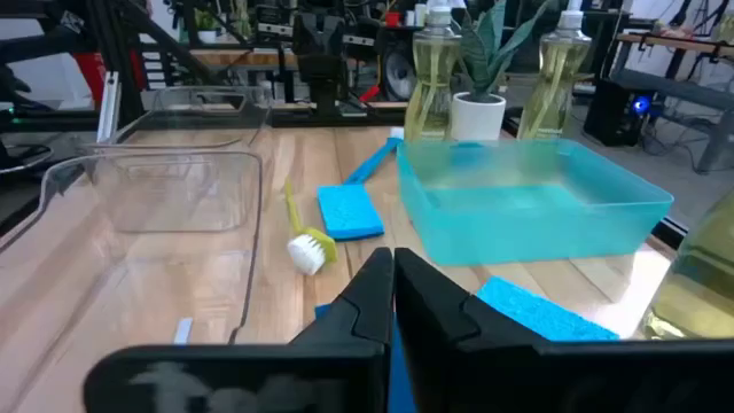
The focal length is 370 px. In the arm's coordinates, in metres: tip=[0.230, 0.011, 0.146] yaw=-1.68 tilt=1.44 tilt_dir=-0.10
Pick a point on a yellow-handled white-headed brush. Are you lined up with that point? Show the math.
Yellow-handled white-headed brush: at (305, 243)
Going straight down, the gripper lands: below the image
Gap right in the image ≈ -0.070 m
Gap up in the image ≈ 0.199 m
Image right, in the arm's axes = (cos(yaw), sin(yaw)) = (cos(-1.68), sin(-1.68)) = (-0.109, -0.994)
Image up, in the arm's axes = (-sin(yaw), cos(yaw)) = (0.994, -0.109)
Move = gap right * image right + gap up * image up = -0.070 * (-0.109, -0.994) + 0.199 * (0.994, -0.109) = (0.205, 0.048) m
Goal = tip + move = (0.230, 0.011) + (0.205, 0.048) = (0.435, 0.059) m
Length of the move = sqrt(0.205^2 + 0.048^2) = 0.211 m
Lined up (within 0.02 m)? 0.211 >= 0.02, so no
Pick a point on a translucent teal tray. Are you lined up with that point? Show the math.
Translucent teal tray: at (530, 211)
Going straight down, the gripper lands: below the image
Gap right in the image ≈ 0.139 m
Gap up in the image ≈ 0.213 m
Image right, in the arm's axes = (cos(yaw), sin(yaw)) = (cos(-1.68), sin(-1.68)) = (-0.109, -0.994)
Image up, in the arm's axes = (-sin(yaw), cos(yaw)) = (0.994, -0.109)
Move = gap right * image right + gap up * image up = 0.139 * (-0.109, -0.994) + 0.213 * (0.994, -0.109) = (0.197, -0.161) m
Goal = tip + move = (0.230, 0.011) + (0.197, -0.161) = (0.427, -0.150) m
Length of the move = sqrt(0.197^2 + (-0.161)^2) = 0.254 m
Lined up (within 0.02 m)? 0.254 >= 0.02, so no
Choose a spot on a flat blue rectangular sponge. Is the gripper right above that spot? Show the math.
Flat blue rectangular sponge: at (348, 212)
Going straight down, the gripper lands: below the image
Gap right in the image ≈ -0.035 m
Gap up in the image ≈ 0.285 m
Image right, in the arm's axes = (cos(yaw), sin(yaw)) = (cos(-1.68), sin(-1.68)) = (-0.109, -0.994)
Image up, in the arm's axes = (-sin(yaw), cos(yaw)) = (0.994, -0.109)
Move = gap right * image right + gap up * image up = -0.035 * (-0.109, -0.994) + 0.285 * (0.994, -0.109) = (0.287, 0.004) m
Goal = tip + move = (0.230, 0.011) + (0.287, 0.004) = (0.517, 0.015) m
Length of the move = sqrt(0.287^2 + 0.004^2) = 0.287 m
Lined up (within 0.02 m)? 0.287 >= 0.02, so no
